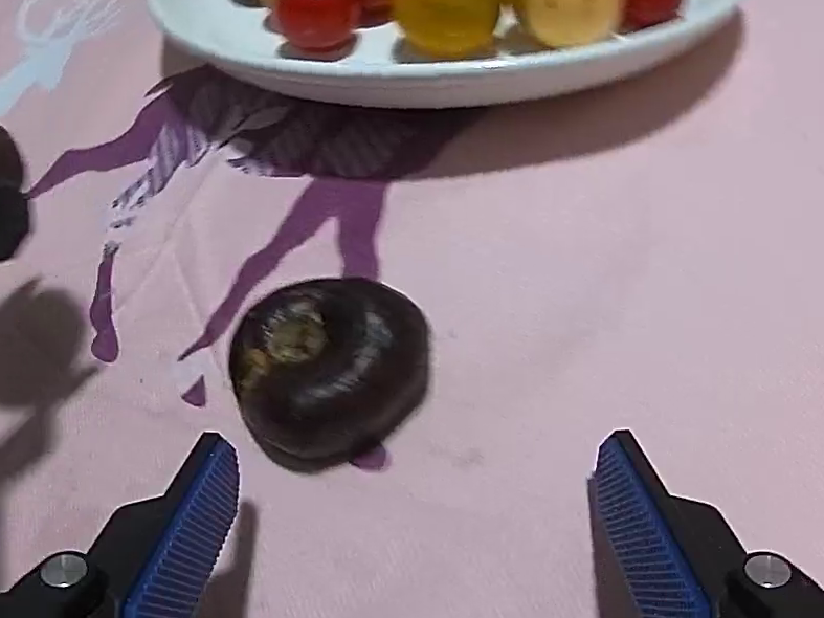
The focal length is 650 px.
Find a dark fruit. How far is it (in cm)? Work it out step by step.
Pixel: (325, 359)
Endpoints: (238, 400), (427, 335)
Size in the image = sqrt((427 - 238)^2 + (400 - 335)^2) = 200 px
Real size ≈ 4.5 cm
Distance from the camera = focal length * real size / size in the image = 650 * 4.5 / 200 = 14.6 cm
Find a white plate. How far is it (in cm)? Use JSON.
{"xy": [319, 81], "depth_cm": 17.5}
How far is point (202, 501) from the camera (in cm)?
10.0
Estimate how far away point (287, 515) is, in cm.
13.6
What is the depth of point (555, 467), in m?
0.135
